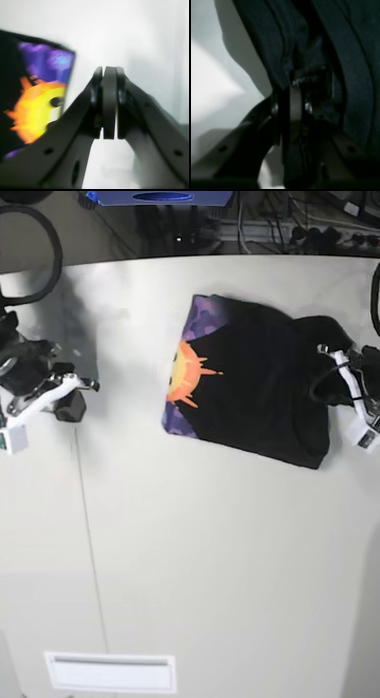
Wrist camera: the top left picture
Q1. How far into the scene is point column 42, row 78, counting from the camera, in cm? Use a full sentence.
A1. The range from the camera to point column 42, row 78 is 27.1 cm.

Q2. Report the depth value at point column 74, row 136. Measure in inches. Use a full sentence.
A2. From the viewpoint of this photo, point column 74, row 136 is 2.6 in away.

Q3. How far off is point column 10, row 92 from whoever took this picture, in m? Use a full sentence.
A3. The range from the camera to point column 10, row 92 is 0.305 m.

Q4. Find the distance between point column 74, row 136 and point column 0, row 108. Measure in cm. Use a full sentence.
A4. As the crow flies, point column 74, row 136 to point column 0, row 108 is 30.2 cm.

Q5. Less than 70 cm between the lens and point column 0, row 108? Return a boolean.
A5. True

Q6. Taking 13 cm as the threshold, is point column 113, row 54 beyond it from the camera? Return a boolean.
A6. True

